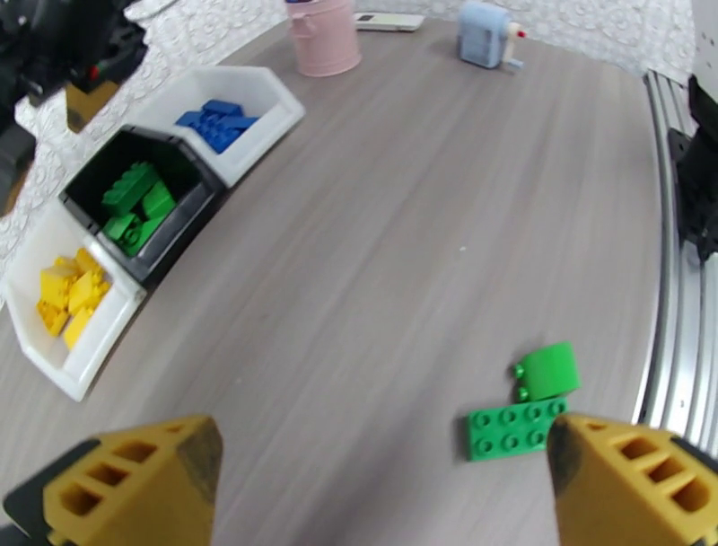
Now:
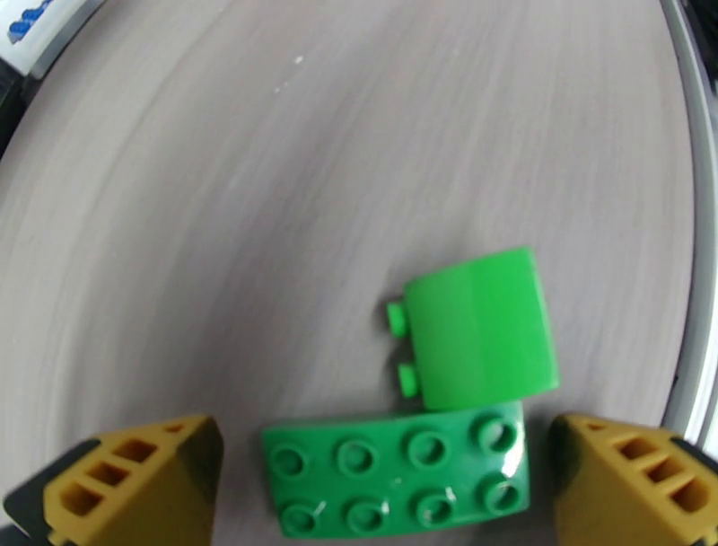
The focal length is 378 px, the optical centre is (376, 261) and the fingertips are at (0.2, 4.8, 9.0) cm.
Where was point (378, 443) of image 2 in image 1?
[517, 410]
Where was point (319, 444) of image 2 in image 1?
[495, 412]
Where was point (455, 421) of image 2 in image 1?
[543, 403]
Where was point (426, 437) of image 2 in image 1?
[533, 409]
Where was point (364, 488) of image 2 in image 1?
[511, 429]
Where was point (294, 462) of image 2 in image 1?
[486, 420]
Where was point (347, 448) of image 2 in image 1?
[506, 413]
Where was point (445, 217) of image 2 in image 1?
[535, 330]
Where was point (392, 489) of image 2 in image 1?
[521, 430]
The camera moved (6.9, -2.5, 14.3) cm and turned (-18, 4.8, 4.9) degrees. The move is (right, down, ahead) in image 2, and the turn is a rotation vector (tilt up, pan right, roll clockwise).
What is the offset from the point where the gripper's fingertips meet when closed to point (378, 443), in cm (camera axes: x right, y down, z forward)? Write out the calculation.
In image 1: (517, 410)
Lens distortion: too large to triangulate
Depth ~ 7.7 cm
Right of the camera ~ 0.1 cm
Down from the camera ~ 4.1 cm
From the fingertips = (right, down, depth) - fingertips = (0.1, 4.1, 7.7) - (0.2, 4.8, 9.0) = (-0.1, -0.7, -1.3) cm
Between the fingers? maybe
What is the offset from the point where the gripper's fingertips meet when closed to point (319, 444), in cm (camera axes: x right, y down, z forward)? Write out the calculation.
In image 1: (495, 412)
Lens distortion: too large to triangulate
Depth ~ 7.8 cm
Right of the camera ~ -1.3 cm
Down from the camera ~ 4.2 cm
From the fingertips = (right, down, depth) - fingertips = (-1.3, 4.2, 7.8) - (0.2, 4.8, 9.0) = (-1.5, -0.6, -1.2) cm
Between the fingers? maybe
